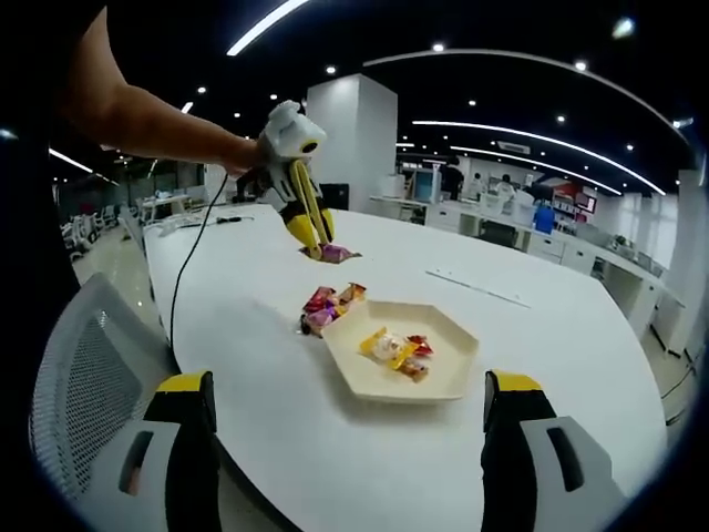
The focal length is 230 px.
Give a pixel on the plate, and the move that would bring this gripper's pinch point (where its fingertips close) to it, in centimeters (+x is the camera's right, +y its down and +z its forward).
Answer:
(443, 382), offset (10.8, 8.7, 12.5)

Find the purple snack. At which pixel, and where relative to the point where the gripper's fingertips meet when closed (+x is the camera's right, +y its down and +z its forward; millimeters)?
[335, 254], offset (-30, -76, 178)

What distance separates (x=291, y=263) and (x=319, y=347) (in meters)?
0.346

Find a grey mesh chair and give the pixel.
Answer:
[83,377]

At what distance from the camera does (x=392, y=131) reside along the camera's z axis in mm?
3053

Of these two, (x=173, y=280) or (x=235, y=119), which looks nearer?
(x=173, y=280)

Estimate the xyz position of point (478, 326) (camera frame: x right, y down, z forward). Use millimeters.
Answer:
(237, 103, 376)

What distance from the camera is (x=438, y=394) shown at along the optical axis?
236 mm

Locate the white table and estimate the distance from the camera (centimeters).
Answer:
(277, 421), 20.0 centimeters

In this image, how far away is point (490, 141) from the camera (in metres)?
4.580

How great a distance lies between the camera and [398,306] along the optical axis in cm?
38.5

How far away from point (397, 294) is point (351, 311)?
0.163m

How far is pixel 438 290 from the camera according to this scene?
508mm

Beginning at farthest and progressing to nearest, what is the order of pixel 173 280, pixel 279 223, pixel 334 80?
pixel 334 80, pixel 279 223, pixel 173 280

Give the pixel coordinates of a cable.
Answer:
(184, 267)

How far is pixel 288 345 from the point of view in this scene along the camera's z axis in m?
0.322

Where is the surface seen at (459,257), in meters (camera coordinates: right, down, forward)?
(0.376, -0.044, 0.737)

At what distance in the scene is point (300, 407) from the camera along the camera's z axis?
0.732 ft

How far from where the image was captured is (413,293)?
0.493 metres

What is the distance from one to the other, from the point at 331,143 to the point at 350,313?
120.50 inches

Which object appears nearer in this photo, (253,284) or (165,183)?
(253,284)
